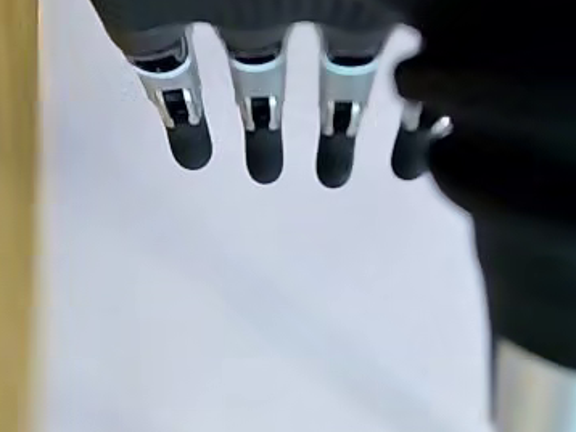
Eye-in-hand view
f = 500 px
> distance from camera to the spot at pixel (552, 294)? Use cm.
Around 6.8 centimeters.
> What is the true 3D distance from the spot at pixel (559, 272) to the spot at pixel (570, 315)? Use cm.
Around 1.0 centimeters.
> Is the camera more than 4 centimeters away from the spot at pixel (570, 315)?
Yes.
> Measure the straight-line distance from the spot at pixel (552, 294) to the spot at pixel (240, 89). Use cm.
Around 13.3 centimeters.
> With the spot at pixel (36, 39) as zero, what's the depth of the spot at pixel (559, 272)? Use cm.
Around -17.2 centimeters.
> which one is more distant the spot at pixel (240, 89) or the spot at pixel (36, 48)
The spot at pixel (36, 48).
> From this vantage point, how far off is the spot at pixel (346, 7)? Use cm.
Around 6.7 centimeters.
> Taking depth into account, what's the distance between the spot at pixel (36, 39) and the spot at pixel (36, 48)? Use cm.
Around 0.4 centimeters.
